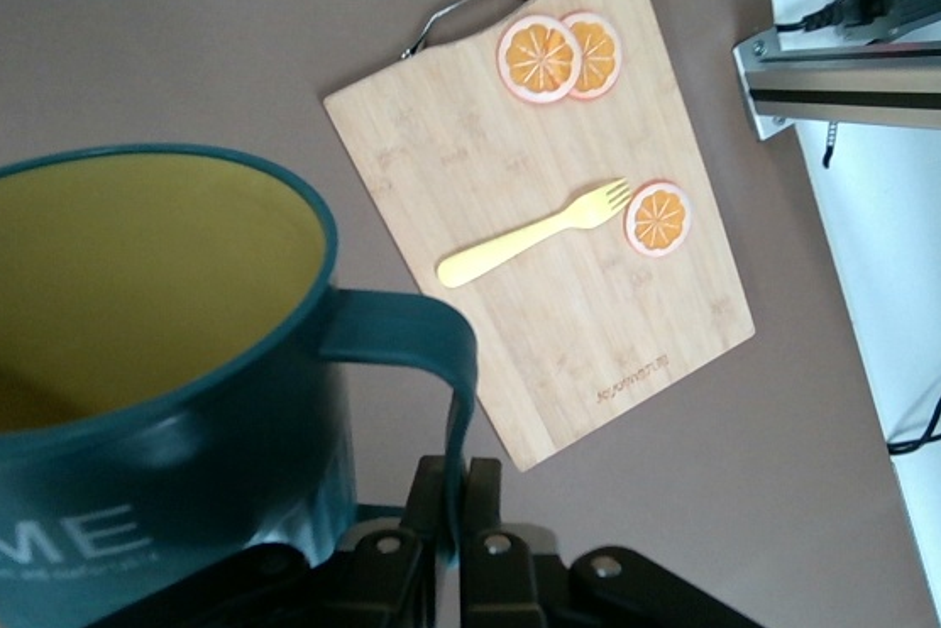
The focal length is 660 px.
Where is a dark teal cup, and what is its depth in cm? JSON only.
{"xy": [153, 324], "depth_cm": 15.0}
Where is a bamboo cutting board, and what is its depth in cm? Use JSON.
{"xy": [586, 324], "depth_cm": 52.1}
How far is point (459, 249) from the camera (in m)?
0.474
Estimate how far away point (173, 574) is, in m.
0.106
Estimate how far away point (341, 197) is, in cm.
45.6
